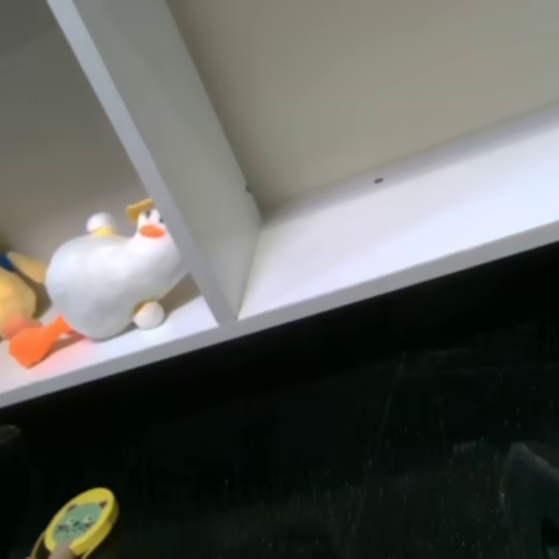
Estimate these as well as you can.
the white duck plush at <114, 272> lateral offset from jaws	left by 0.11 m
the white duck plush at <114, 272> along-axis offset from the fingertips	0.24 m
